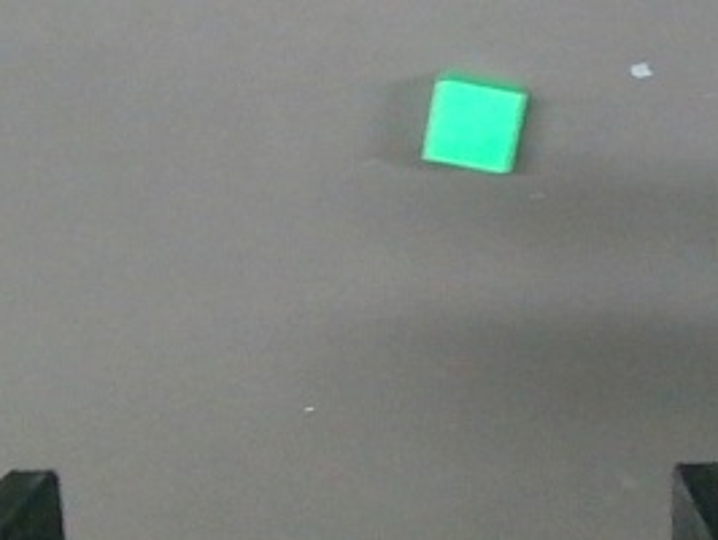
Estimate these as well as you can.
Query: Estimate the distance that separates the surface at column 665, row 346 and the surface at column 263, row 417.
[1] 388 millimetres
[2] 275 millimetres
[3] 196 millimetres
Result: [3] 196 millimetres
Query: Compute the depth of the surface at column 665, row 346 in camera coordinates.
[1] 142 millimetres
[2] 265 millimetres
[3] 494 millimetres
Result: [3] 494 millimetres
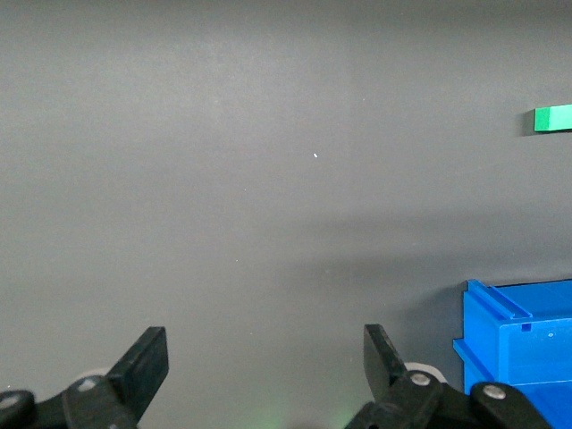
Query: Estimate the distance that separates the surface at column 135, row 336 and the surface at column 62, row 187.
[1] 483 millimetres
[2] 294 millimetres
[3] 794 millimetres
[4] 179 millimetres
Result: [2] 294 millimetres
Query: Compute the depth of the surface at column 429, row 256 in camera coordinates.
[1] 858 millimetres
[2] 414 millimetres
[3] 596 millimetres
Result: [3] 596 millimetres
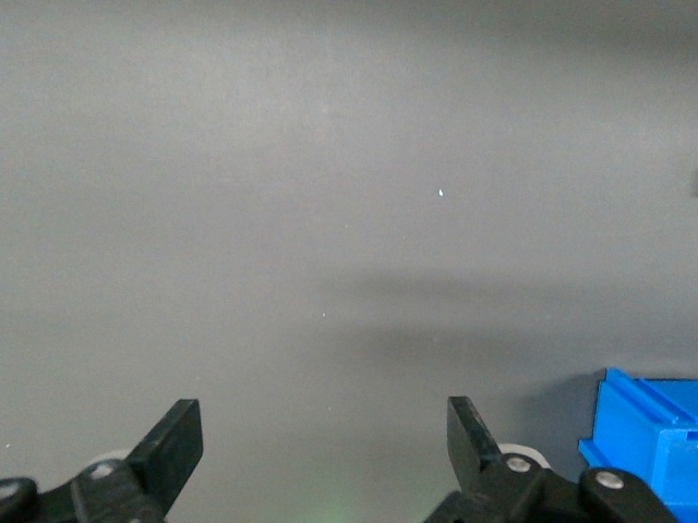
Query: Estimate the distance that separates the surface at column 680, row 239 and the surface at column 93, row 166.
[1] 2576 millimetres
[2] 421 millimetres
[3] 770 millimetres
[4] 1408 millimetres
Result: [3] 770 millimetres
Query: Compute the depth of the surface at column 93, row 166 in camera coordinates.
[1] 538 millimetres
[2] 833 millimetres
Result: [1] 538 millimetres
